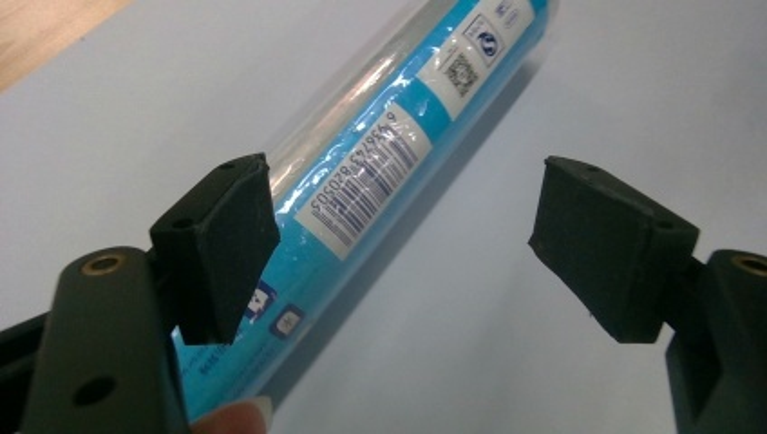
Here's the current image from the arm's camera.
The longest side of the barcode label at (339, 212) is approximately 61mm.
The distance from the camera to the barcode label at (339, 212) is 147mm.
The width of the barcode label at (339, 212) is 24mm.
